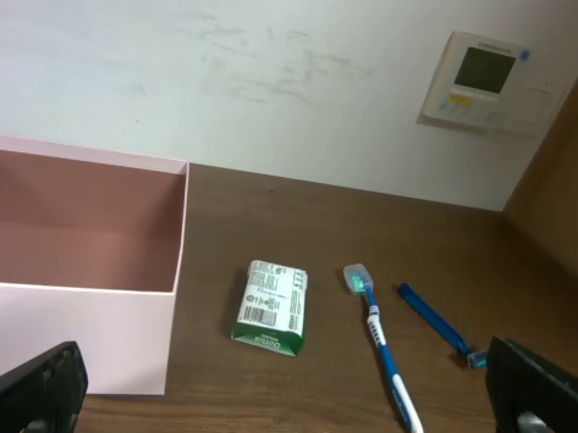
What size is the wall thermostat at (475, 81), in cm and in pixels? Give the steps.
Real size ≈ 12.3 cm
Edges: (465, 123), (487, 38)
Size in pixels = √((487 - 465)² + (123 - 38)²) = 88 px
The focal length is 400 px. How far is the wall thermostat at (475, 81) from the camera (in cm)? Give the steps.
Depth = focal length · real size / size in pixels = 400 · 12.3 / 88 = 55.9 cm
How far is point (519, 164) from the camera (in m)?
0.677
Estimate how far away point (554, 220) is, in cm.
63.0
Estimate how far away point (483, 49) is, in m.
0.565
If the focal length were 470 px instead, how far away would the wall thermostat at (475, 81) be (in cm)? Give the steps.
Depth = focal length · real size / size in pixels = 470 · 12.3 / 88 = 65.7 cm
